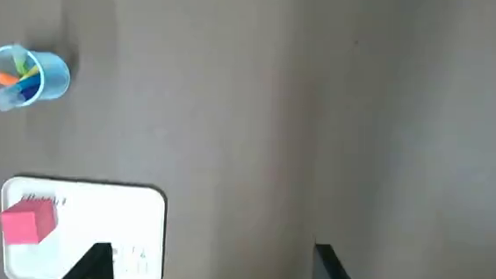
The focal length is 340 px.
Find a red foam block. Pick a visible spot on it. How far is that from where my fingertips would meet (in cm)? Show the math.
Where the fingertips would meet: pixel (215, 249), depth: about 15.6 cm
Red foam block: pixel (30, 219), depth: about 58.4 cm
Ahead = object depth - fingertip depth = 58.4 - 15.6 = 42.8 cm
Right of the fingertips: about -34.3 cm
Down from the fingertips: about 8.9 cm
Straight-line distance = sqrt(ahead^2 + right^2 + down^2) = sqrt(42.8^2 + (-34.3)^2 + 8.9^2) = 55.6 cm
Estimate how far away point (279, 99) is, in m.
0.615
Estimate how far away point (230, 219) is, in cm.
65.9
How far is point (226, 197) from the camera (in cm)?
65.0
